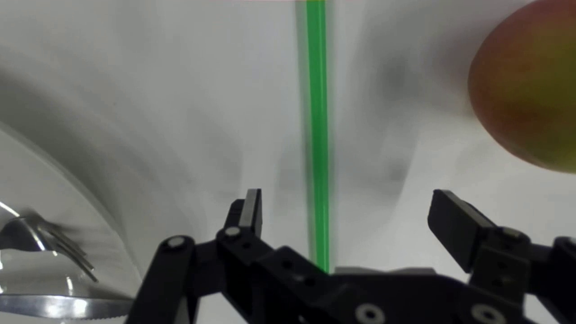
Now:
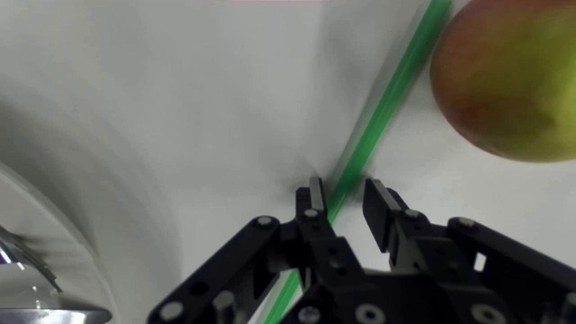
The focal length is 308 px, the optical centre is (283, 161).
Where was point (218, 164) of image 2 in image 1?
[252, 162]
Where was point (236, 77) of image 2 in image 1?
[276, 77]
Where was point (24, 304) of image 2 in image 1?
[54, 291]
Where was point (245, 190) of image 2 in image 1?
[275, 188]
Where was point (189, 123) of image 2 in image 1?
[226, 121]
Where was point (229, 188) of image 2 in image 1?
[260, 186]
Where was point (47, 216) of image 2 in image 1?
[87, 207]
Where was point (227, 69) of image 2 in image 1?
[268, 69]
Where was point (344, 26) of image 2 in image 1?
[386, 31]
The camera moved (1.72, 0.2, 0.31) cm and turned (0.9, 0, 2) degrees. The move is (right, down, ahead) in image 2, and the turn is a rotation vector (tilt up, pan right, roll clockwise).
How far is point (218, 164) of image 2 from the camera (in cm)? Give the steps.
In image 1: (252, 162)
Lens distortion: small
With the camera's turn undone = (252, 162) rotated by (-0.9, 0, -2) degrees = (252, 168)
Disparity in x = 252 - 218 = 34 px
Pixels from centre = 252 - 283 = -31 px
Depth = (focal length · move right - pixels from centre · move ahead) / disparity = (308 · 1.72 - (-31) · 0.31) / 34 = (529.76 - (-9.61)) / 34 = 539.37 / 34 = 15.9 cm
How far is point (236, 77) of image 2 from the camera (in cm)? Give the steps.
In image 1: (276, 77)
Lens distortion: small
With the camera's turn undone = (276, 77) rotated by (-0.9, 0, -2) degrees = (273, 82)
Disparity in x = 273 - 236 = 37 px
Pixels from centre = 273 - 283 = -10 px
Depth = (focal length · move right - pixels from centre · move ahead) / disparity = (308 · 1.72 - (-10) · 0.31) / 37 = (529.76 - (-3.1)) / 37 = 532.86 / 37 = 14.4 cm
